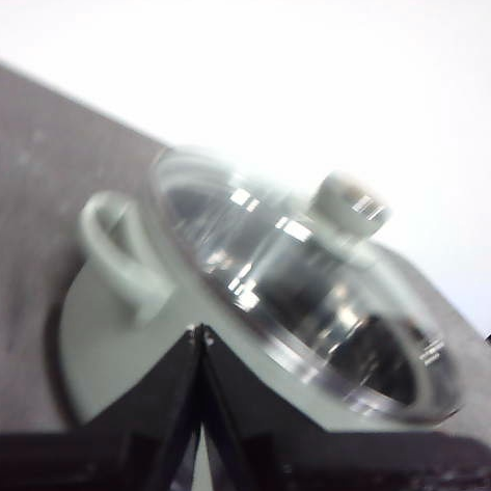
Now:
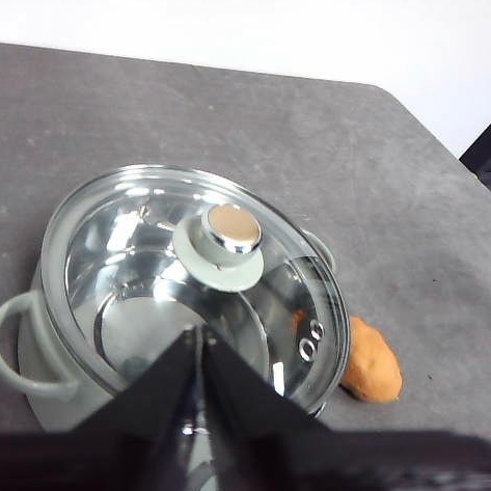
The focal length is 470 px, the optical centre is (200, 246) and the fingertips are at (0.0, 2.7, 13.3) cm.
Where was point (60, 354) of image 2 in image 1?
[161, 250]
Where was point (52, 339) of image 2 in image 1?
[151, 237]
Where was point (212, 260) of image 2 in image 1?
[336, 218]
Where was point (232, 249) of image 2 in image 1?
[358, 210]
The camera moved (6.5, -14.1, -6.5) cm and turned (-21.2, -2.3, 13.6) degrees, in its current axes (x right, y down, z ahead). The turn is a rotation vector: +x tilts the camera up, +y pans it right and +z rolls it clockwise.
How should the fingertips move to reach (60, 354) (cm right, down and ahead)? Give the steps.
Match in image 1: (161, 250)
Lens distortion: small
Without the rotation = (161, 250) rotated by (21.2, 2.3, -13.6) degrees = (159, 78)
Shift in y = 78 - 354 = -276 px
Pixels from centre = 78 - 246 = -168 px
Depth = (focal length * move down - pixels from centre * move ahead) / shift = (470 * (-14.1) - (-168) * (-6.5)) / (-276) = (-6627 - 1092) / (-276) = -7719 / (-276) = 28.0 cm
Right of the camera = (x - centre x) * depth / focal length = (60 - 200) * 28.0 / 470 = -8.3 cm
Down from the camera = (y - centre y) * depth / focal length = (354 - 246) * 28.0 / 470 = 6.4 cm
Offset = (right, down, depth) - fingertips = (-8.3, 6.4, 28.0) - (0.0, 2.7, 13.3) = (-8.3, 3.7, 14.7) cm
Would closing now pinch that exact spot? no
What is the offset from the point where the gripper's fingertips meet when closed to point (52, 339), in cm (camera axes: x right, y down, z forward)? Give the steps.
Match in image 1: (151, 237)
Lens distortion: small
Without the rotation = (151, 237) rotated by (21.2, 2.3, -13.6) degrees = (145, 66)
Shift in y = 66 - 339 = -273 px
Pixels from centre = 66 - 246 = -180 px
Depth = (focal length * move down - pixels from centre * move ahead) / shift = (470 * (-14.1) - (-180) * (-6.5)) / (-273) = (-6627 - 1170) / (-273) = -7797 / (-273) = 28.6 cm
Right of the camera = (x - centre x) * depth / focal length = (52 - 200) * 28.6 / 470 = -9.0 cm
Down from the camera = (y - centre y) * depth / focal length = (339 - 246) * 28.6 / 470 = 5.7 cm
Offset = (right, down, depth) - fingertips = (-9.0, 5.7, 28.6) - (0.0, 2.7, 13.3) = (-9.0, 3.0, 15.3) cm
Would closing now pinch that exact spot? no
